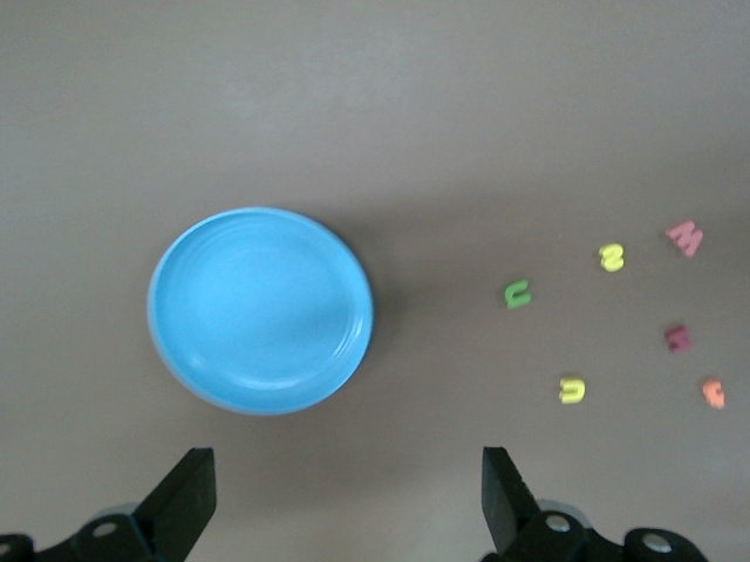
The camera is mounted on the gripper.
<question>Forward gap along the gripper's axis between gripper tips and the blue plate seen at 261,297 (millimeters)? Roughly is fine. Reply in plain English.</question>
<answer>263 millimetres ahead.</answer>
<question>Left or right of the claw is the blue plate seen at 261,297? Reply in plain English.</question>
<answer>Left, that's it.</answer>
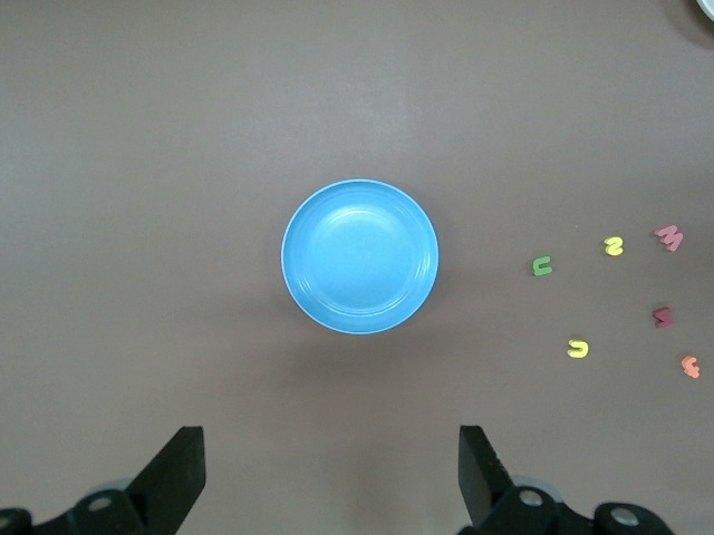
<question>Forward gap along the gripper's axis between gripper tips and the blue plate seen at 360,247 (millimeters)? Roughly is fine. Reply in plain English.</question>
<answer>404 millimetres ahead.</answer>
<question>Left or right of the claw is the blue plate seen at 360,247? Reply in plain English.</question>
<answer>Right, that's it.</answer>
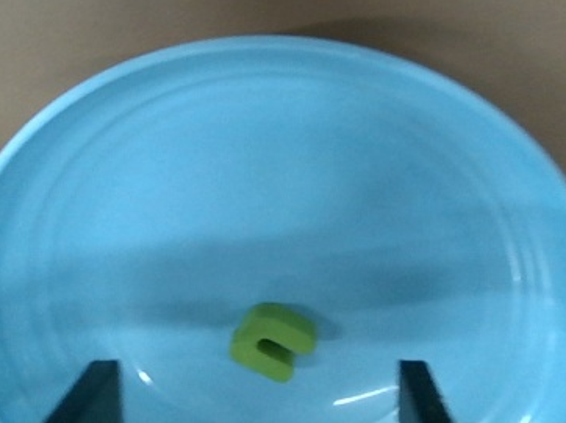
<question>Forward gap along the gripper's axis between gripper tips and the blue plate seen at 214,178 (millimeters)? Roughly is fine. Reply in plain English.</question>
<answer>25 millimetres ahead.</answer>
<question>Left or right of the claw is the blue plate seen at 214,178? Reply in plain English.</question>
<answer>Left, that's it.</answer>
